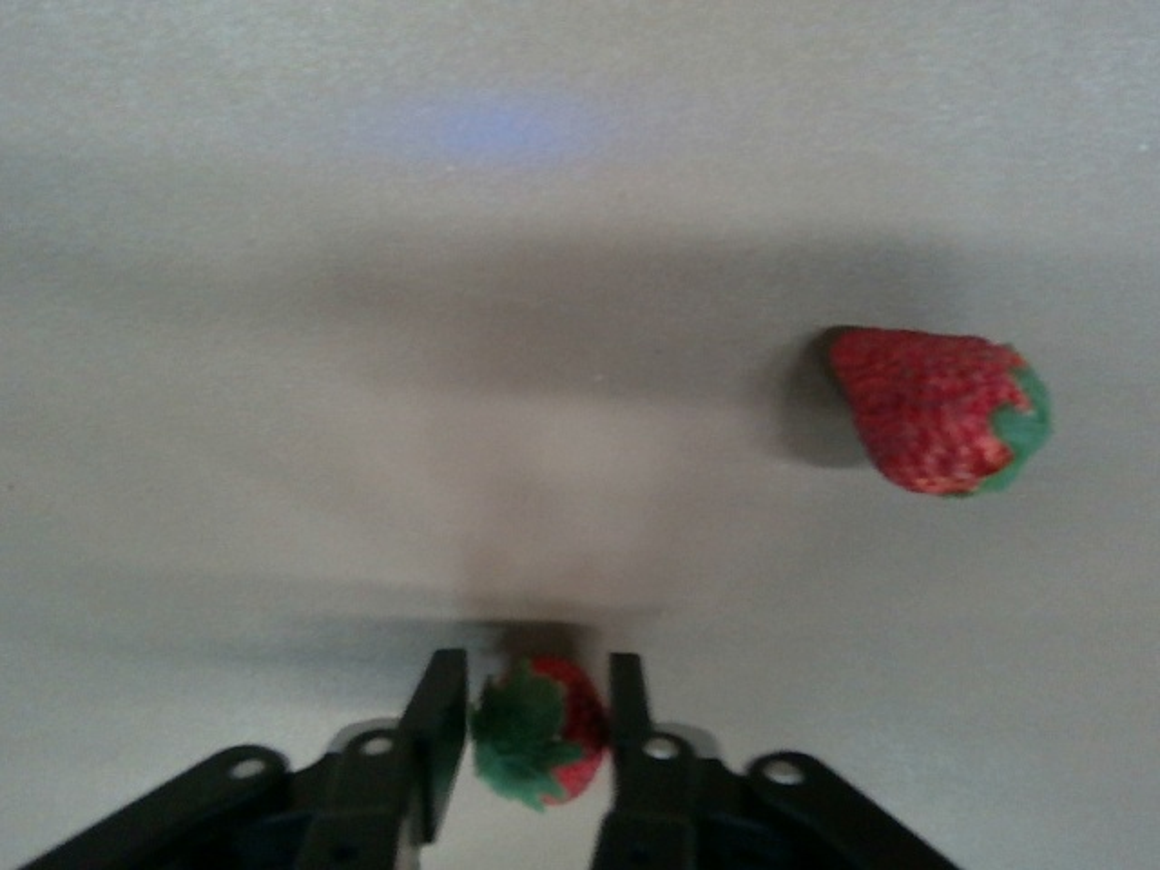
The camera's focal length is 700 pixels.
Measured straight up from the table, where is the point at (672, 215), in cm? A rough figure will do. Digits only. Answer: 0
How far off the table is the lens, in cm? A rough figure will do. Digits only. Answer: 14
